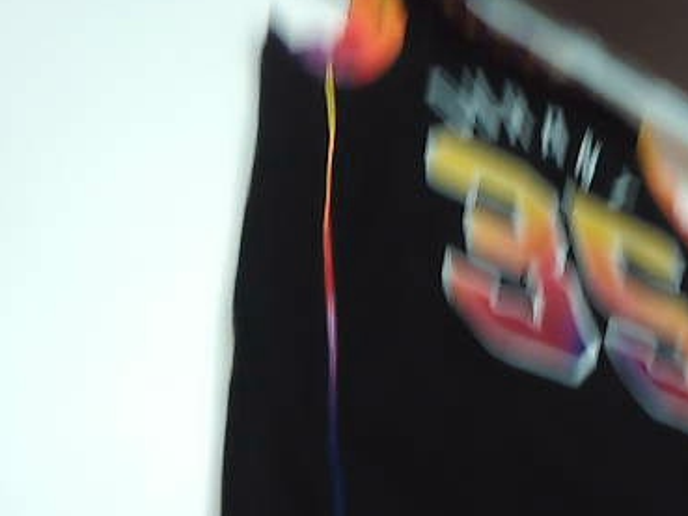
what is distance of the spot at [351, 295] to the camera
Measure in mm.
About 364 mm

the spot at [603, 224] further than 300 mm from cam
Reply YES or NO.
YES

How far is the spot at [567, 377] from where the picture was taken? Measure in mm.
About 419 mm

Say the depth of the spot at [19, 185]. Measure in mm.
About 310 mm

Work out how far the spot at [312, 228] is from the camera's viewpoint. Measure in mm.
About 382 mm

I want to know how far the spot at [603, 224] is from the spot at [351, 295]. Measure in mm.
About 270 mm

What's the distance from my viewpoint to the spot at [411, 161]? Measure in mm.
About 479 mm

